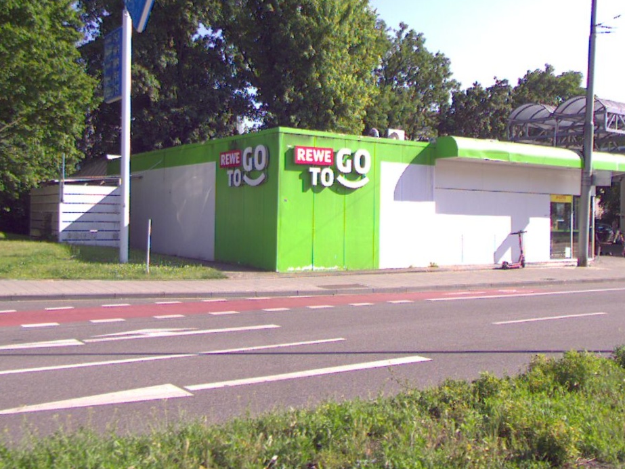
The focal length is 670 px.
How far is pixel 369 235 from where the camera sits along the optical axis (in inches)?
784

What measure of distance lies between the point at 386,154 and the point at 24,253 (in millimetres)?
10617

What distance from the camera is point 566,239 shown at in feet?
85.5

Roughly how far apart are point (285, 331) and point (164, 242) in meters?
15.6

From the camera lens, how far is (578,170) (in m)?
24.4

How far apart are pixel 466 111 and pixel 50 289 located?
51818 millimetres

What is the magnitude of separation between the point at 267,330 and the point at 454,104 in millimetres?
52535

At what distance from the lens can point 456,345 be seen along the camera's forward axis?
803 centimetres

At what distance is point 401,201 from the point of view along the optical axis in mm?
20670

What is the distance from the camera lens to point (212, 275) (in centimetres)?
1585

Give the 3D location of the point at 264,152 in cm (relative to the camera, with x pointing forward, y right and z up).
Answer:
(1818, -135, 215)

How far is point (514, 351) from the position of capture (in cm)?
775

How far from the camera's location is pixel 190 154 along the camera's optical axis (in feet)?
71.8

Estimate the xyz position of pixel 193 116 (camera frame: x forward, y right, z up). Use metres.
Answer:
(37.55, -6.85, 6.45)

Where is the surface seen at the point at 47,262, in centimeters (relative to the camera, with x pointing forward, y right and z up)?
(1620, -665, -67)

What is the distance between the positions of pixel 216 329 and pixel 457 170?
14947 millimetres

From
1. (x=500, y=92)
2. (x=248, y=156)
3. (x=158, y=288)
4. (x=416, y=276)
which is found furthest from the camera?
(x=500, y=92)

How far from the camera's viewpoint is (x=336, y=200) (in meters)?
19.1

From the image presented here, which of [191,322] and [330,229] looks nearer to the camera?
[191,322]

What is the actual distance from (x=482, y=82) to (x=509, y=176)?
126 feet

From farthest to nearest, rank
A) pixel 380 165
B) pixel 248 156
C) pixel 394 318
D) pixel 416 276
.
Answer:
pixel 380 165
pixel 248 156
pixel 416 276
pixel 394 318

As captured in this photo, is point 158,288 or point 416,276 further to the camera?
point 416,276

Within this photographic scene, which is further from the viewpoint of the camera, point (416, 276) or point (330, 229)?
point (330, 229)
